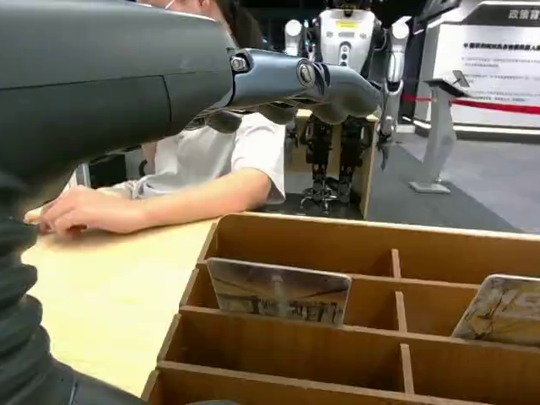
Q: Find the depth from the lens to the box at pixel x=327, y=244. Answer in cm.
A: I'd say 18.0 cm.
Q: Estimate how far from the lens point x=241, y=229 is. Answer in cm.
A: Estimated at 18.5 cm.
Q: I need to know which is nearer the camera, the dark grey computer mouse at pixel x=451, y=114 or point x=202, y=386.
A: I don't see any dark grey computer mouse in this image.
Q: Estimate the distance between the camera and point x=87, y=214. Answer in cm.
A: That's 48.2 cm.
